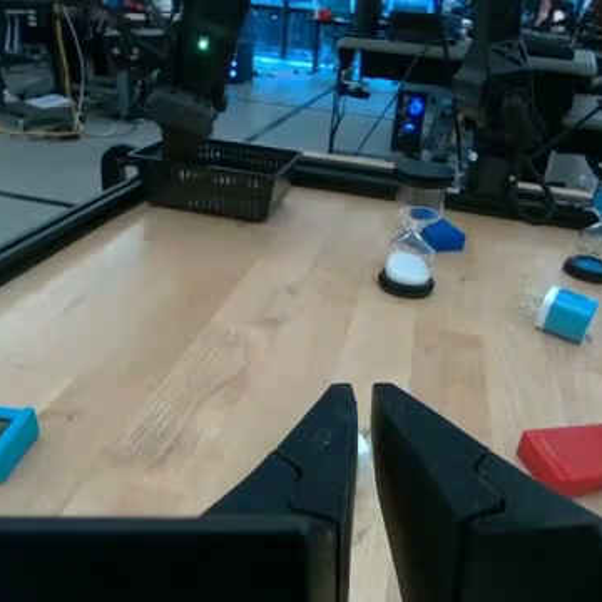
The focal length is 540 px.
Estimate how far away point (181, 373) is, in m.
0.32
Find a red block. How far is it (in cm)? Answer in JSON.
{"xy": [584, 459], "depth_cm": 26.5}
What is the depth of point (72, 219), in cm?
47.0
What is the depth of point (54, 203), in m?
2.64
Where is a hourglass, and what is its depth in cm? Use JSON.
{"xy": [425, 178], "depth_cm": 40.2}
